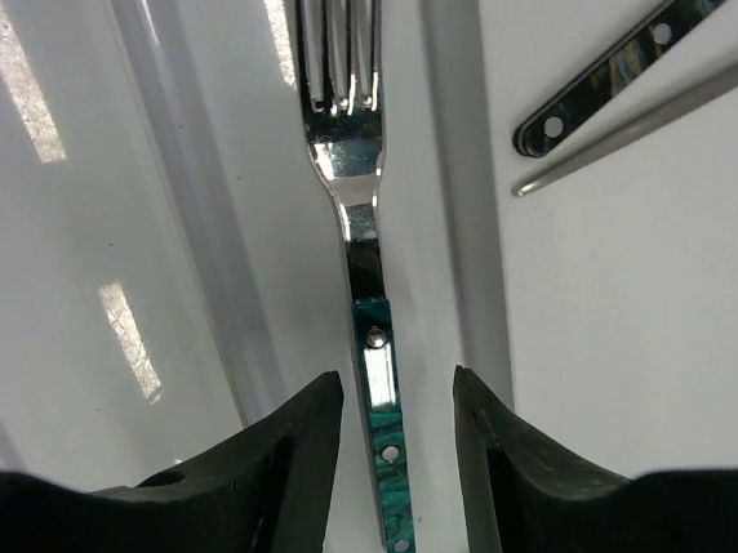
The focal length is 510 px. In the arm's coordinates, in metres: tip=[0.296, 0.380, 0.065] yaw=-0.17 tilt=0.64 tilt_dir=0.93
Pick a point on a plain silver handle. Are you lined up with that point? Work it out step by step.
Plain silver handle: at (672, 110)
Going straight down, the gripper lands at: (379, 352)
Error right in the image ~ 0.113 m
Error up in the image ~ 0.076 m
Image right, in the arm's axes = (cos(yaw), sin(yaw)) = (cos(-0.17), sin(-0.17)) = (0.986, -0.169)
Image up, in the arm's axes = (-sin(yaw), cos(yaw)) = (0.169, 0.986)
Move = error right * image right + error up * image up = 0.113 * (0.986, -0.169) + 0.076 * (0.169, 0.986) = (0.124, 0.056) m
Target = tip + move = (0.296, 0.380) + (0.124, 0.056) = (0.420, 0.436) m
Distance to move = sqrt(0.124**2 + 0.056**2) = 0.136 m
Lined up (within 0.02 m)? 0.136 >= 0.02, so no
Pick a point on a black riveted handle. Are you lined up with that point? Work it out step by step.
Black riveted handle: at (607, 83)
Going straight down, the gripper lands at: (379, 352)
Error right in the image ~ 0.080 m
Error up in the image ~ 0.084 m
Image right, in the arm's axes = (cos(yaw), sin(yaw)) = (cos(-0.17), sin(-0.17)) = (0.986, -0.169)
Image up, in the arm's axes = (-sin(yaw), cos(yaw)) = (0.169, 0.986)
Move = error right * image right + error up * image up = 0.080 * (0.986, -0.169) + 0.084 * (0.169, 0.986) = (0.093, 0.069) m
Target = tip + move = (0.296, 0.380) + (0.093, 0.069) = (0.389, 0.449) m
Distance to move = sqrt(0.093**2 + 0.069**2) = 0.116 m
Lined up (within 0.02 m)? 0.116 >= 0.02, so no
